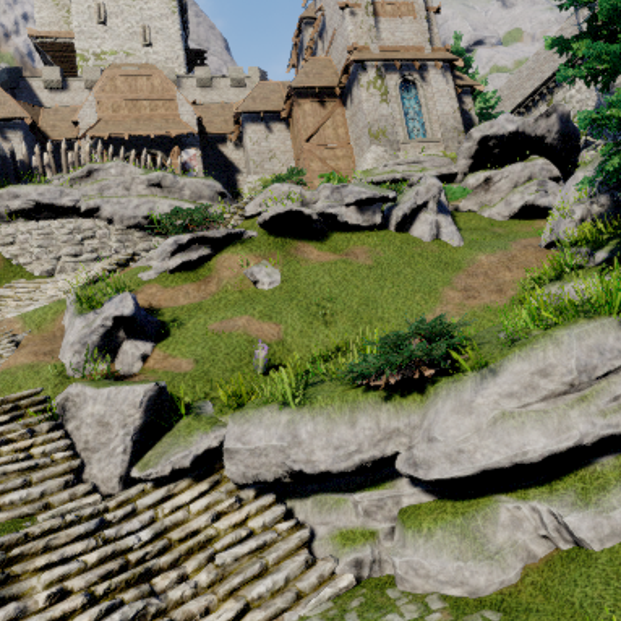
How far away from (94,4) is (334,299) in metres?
52.6

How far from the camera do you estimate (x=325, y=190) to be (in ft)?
62.3

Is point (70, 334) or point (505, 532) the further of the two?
point (70, 334)

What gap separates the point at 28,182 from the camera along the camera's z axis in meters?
24.1

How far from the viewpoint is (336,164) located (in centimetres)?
3056

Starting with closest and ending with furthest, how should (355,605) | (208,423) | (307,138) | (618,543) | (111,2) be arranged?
(618,543)
(355,605)
(208,423)
(307,138)
(111,2)

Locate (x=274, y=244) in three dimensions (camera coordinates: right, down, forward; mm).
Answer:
(-1096, -2351, 17911)

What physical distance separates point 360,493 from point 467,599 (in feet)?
7.83

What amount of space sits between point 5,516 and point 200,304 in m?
7.24

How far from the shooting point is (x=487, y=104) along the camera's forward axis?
112ft

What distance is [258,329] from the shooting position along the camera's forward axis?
46.6 feet

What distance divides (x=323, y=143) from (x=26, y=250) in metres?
16.3

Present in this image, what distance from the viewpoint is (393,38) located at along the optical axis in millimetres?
28830

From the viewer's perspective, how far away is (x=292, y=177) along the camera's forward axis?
18868 mm

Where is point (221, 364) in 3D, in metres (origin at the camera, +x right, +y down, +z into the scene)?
(-1.99, 1.18, 12.98)

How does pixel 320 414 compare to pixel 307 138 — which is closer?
pixel 320 414

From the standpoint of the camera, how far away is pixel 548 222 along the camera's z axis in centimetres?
1725

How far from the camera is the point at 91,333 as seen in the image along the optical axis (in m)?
13.1

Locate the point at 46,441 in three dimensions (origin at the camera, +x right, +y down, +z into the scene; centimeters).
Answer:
(-487, 239, 1108)

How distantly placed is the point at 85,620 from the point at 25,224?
18.7m

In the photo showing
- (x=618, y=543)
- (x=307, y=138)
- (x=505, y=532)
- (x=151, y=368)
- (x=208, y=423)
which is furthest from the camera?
(x=307, y=138)

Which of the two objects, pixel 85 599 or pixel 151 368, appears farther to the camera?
pixel 151 368

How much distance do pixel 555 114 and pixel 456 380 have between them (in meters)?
21.7
